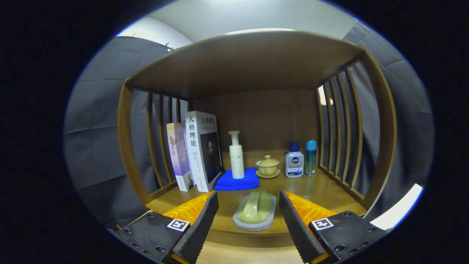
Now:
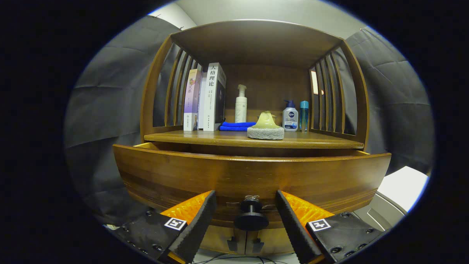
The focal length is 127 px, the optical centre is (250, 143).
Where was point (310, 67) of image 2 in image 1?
[317, 86]
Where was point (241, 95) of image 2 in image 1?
[234, 143]
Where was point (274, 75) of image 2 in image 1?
[273, 104]
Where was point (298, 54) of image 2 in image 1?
[299, 75]
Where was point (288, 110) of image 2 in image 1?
[291, 155]
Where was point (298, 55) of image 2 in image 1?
[300, 76]
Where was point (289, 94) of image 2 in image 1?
[294, 127]
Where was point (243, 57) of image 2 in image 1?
[230, 87]
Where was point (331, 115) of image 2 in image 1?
[343, 162]
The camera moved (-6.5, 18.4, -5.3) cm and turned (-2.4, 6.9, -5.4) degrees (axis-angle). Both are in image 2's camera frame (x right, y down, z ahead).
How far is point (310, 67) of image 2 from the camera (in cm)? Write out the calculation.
In image 1: (317, 86)
Lens distortion: too large to triangulate
Estimated depth: about 46.8 cm
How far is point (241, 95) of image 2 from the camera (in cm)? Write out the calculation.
In image 1: (234, 143)
Lens distortion: too large to triangulate
Estimated depth: about 45.9 cm
